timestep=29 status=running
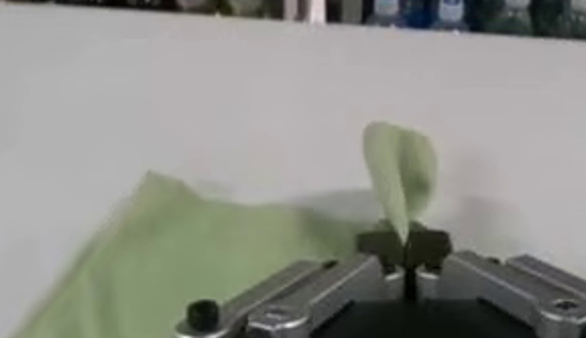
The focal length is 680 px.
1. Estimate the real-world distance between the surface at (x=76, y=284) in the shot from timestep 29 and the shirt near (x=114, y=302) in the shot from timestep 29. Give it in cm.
Roughly 1.5 cm.
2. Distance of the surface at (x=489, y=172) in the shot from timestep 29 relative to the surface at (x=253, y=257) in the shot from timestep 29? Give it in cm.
Roughly 9.3 cm.
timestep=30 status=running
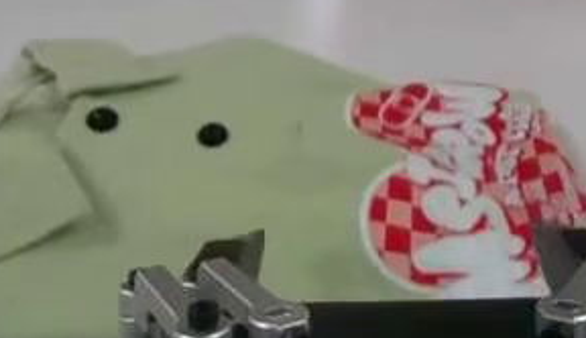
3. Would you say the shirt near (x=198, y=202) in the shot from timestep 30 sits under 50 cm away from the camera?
Yes.
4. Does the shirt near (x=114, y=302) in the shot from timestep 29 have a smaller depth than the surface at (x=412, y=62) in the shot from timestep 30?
Yes.
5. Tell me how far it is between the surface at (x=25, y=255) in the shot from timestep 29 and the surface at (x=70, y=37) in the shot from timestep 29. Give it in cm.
Roughly 13.8 cm.
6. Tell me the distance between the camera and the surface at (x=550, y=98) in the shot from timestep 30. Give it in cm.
Roughly 40.4 cm.
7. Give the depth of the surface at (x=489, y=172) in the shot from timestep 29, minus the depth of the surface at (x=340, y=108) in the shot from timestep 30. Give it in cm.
-8.3 cm.
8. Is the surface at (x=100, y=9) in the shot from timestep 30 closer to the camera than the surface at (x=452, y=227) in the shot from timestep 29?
No.
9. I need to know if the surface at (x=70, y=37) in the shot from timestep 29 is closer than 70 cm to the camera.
Yes.
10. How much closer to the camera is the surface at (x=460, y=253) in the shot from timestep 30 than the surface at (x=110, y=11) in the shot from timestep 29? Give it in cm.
9.1 cm.
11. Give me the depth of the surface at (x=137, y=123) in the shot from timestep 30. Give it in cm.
Roughly 31.2 cm.
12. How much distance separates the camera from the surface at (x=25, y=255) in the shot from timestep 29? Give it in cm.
Roughly 23.3 cm.
